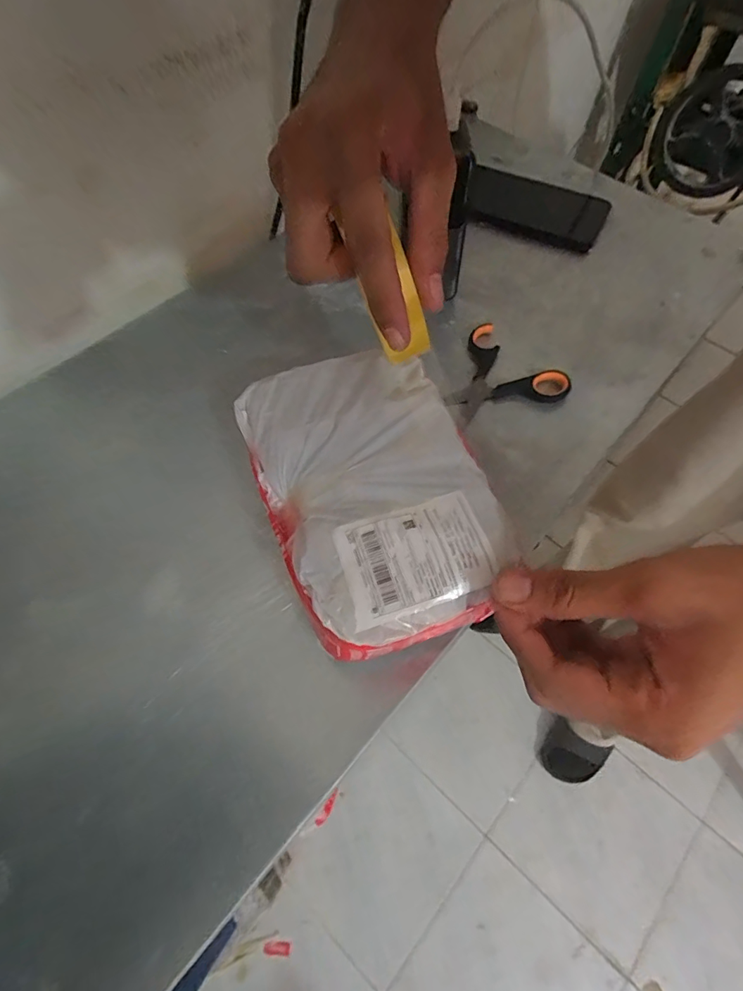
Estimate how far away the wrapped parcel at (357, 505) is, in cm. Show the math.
Opposite edges: (322, 361), (434, 635)
Actual size ≈ 17.4 cm
Size in the image = √((434 − 322)² + (635 − 361)²) = 296 px
Focal length ≈ 460 px
Distance from the camera = focal length × actual size ÷ size in the image = 460 × 17.4 ÷ 296 = 27.0 cm
